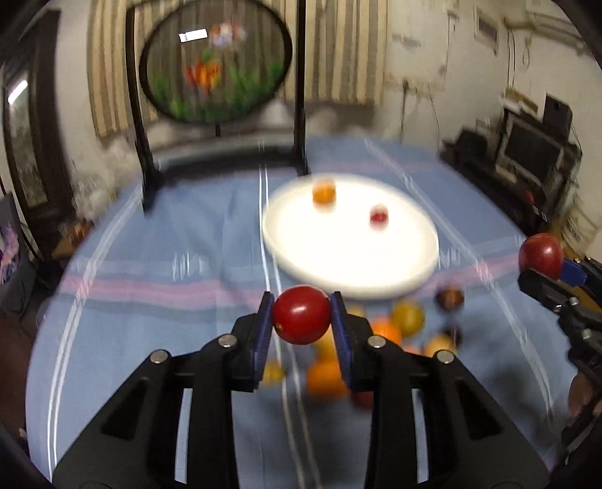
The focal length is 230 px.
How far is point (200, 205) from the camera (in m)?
0.390
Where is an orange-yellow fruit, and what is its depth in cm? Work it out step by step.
Location: (324, 193)
Endpoints: (312, 193), (336, 193)
Span in the image = 336 - 312 = 24 px
Real span ≈ 4.0 cm
Distance from the camera = focal length * real span / span in the image = 230 * 4.0 / 24 = 38.3 cm
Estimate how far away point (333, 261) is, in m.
0.291
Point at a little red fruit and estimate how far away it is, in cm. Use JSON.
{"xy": [378, 216], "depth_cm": 33.9}
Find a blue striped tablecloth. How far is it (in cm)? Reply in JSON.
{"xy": [157, 264], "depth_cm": 28.1}
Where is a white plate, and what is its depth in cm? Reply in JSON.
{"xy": [350, 271], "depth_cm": 27.7}
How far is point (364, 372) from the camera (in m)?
0.063
